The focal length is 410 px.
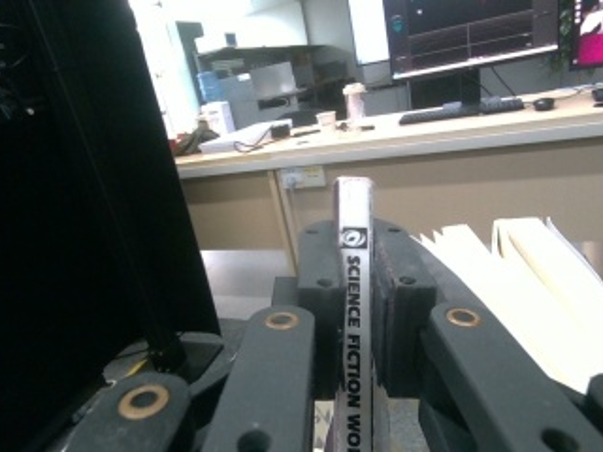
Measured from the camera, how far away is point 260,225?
1691mm

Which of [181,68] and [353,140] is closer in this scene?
[353,140]

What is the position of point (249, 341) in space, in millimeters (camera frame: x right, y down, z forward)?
(-8, 18, 64)

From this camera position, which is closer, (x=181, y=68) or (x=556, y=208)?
(x=556, y=208)

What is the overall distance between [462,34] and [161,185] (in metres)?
1.23

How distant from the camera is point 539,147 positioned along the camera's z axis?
48.03 inches

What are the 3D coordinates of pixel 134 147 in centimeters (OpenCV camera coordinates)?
(-52.4, -24.6, 130.0)

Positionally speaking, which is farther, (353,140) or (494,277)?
(353,140)

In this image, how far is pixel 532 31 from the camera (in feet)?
4.80

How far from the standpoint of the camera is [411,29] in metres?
1.57

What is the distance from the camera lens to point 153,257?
1451mm

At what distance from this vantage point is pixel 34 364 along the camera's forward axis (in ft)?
4.03

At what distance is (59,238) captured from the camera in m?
1.29

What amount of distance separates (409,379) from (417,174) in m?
1.37

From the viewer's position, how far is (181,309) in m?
1.52

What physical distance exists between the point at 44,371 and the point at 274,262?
4.321 ft

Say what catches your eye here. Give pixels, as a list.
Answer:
- Science Fiction World magazine (353, 311)

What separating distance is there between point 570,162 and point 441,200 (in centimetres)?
39.1
